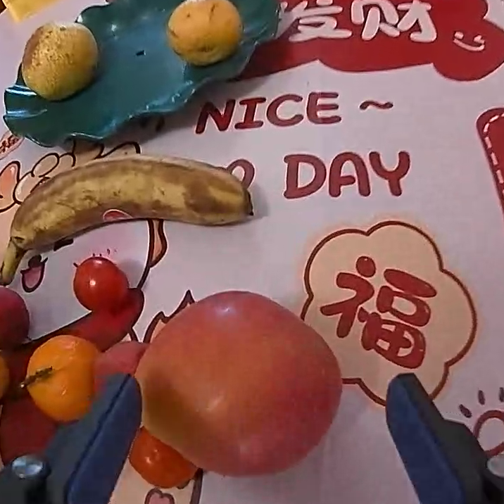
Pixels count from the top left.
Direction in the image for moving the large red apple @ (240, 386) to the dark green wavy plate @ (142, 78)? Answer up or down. up
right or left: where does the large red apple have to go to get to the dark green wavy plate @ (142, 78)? left
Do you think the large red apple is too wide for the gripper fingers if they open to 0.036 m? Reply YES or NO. YES
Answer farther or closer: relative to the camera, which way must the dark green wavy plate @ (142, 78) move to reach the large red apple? closer
